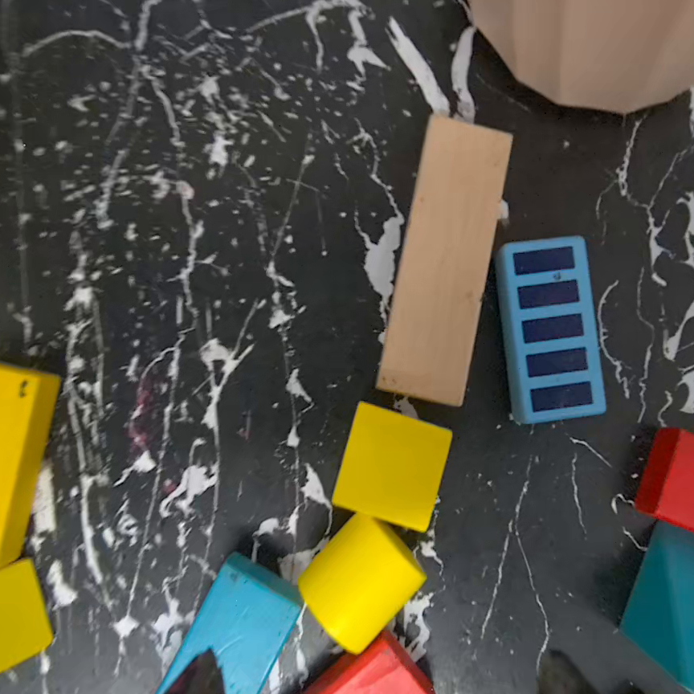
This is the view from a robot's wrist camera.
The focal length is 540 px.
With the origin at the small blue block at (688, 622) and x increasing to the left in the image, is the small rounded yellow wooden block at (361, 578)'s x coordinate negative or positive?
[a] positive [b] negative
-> [a] positive
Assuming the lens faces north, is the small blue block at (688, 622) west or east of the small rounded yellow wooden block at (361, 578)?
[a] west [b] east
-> [b] east
